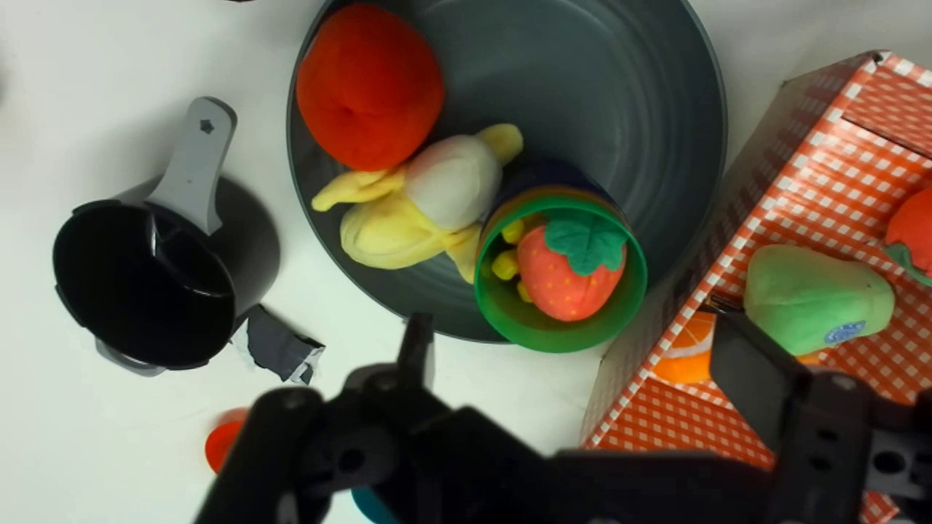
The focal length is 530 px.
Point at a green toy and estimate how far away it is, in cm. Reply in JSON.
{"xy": [817, 297], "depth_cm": 29.4}
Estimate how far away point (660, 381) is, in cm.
39.7
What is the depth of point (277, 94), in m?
0.342
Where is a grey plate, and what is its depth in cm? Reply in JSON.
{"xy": [587, 70], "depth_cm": 31.0}
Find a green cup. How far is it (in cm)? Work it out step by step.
Position in the image: (551, 186)
Edge pixels: (494, 204), (620, 331)
Span in pixels = sqrt((620 - 494)**2 + (331 - 204)**2) = 179 px
True span ~ 8.6 cm
Distance from the camera = focal length * true span / span in pixels = 530 * 8.6 / 179 = 25.5 cm
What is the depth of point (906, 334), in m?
0.329
